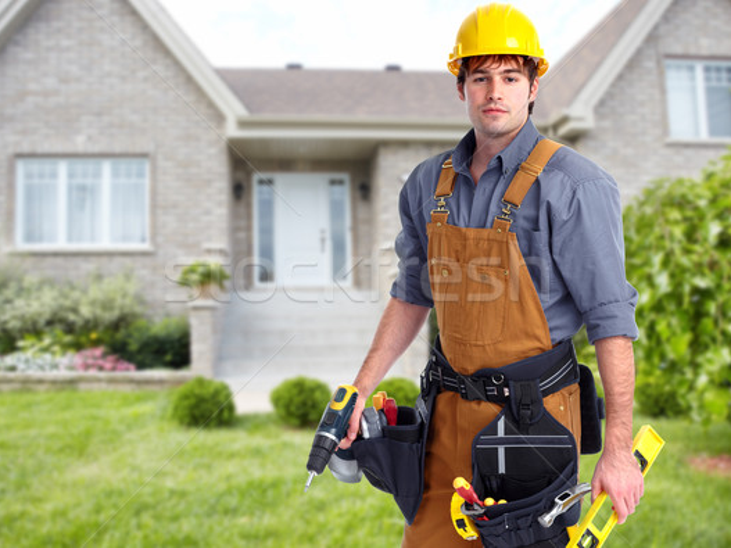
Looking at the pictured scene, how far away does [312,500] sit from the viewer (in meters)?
3.25

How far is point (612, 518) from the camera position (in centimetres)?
112

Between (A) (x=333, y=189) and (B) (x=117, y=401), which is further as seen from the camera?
(A) (x=333, y=189)

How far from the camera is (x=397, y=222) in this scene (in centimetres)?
289

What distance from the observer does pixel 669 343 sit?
3121 mm

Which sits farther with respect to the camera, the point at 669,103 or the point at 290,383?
the point at 669,103

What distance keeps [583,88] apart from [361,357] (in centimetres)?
257

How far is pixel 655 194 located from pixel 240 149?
6.08 m

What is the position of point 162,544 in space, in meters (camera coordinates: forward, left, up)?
(2.87, 1.03, -1.38)

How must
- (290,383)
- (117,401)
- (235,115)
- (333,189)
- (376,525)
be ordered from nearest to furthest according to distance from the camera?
1. (376,525)
2. (290,383)
3. (117,401)
4. (235,115)
5. (333,189)

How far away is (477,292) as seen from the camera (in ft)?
3.82

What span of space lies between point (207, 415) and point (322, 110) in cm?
578

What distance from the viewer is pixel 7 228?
8.55 meters

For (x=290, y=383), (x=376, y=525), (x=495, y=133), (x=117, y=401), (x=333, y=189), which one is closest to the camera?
(x=495, y=133)

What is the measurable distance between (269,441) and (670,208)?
10.2 feet

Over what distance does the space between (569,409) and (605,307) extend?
27 cm

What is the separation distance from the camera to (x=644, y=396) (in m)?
3.72

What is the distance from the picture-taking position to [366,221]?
30.8ft

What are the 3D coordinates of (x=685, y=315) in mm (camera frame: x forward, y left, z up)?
(3113, -1743, -226)

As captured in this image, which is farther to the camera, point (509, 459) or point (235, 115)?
point (235, 115)

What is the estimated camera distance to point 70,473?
380 cm

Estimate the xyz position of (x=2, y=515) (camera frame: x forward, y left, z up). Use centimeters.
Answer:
(319, 207, -137)

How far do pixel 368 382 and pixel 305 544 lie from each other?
1843 millimetres
